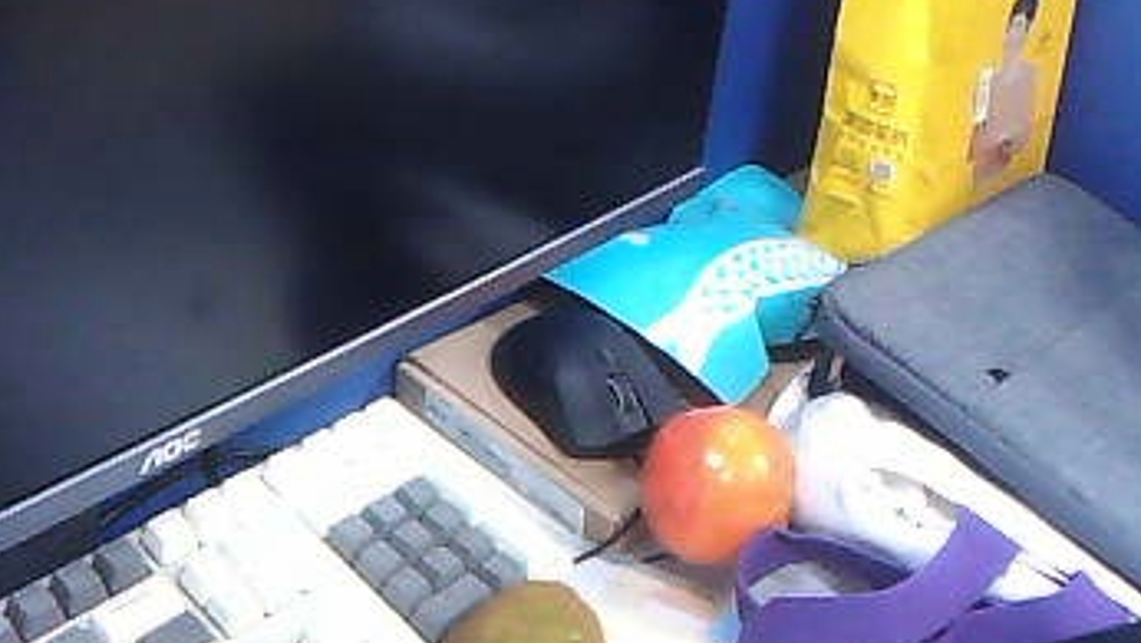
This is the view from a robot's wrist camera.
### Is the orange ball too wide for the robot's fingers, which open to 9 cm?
no

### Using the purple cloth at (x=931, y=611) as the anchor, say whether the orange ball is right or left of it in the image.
left

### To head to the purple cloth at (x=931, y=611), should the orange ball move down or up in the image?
down

